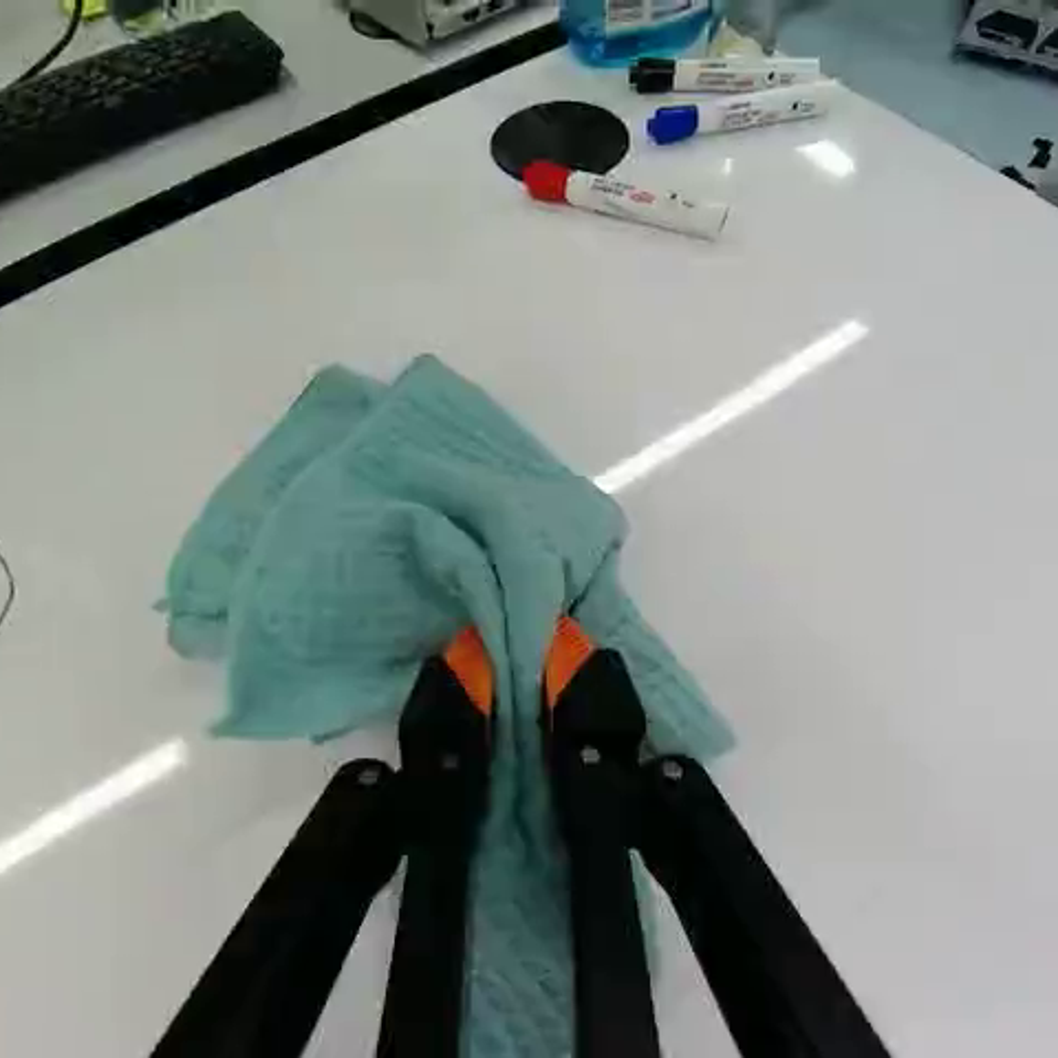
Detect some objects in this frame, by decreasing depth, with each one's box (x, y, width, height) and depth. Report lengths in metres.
1. black round disc: [489, 101, 141, 78]; 0.340 m
2. red whiteboard marker: [522, 161, 208, 79]; 0.299 m

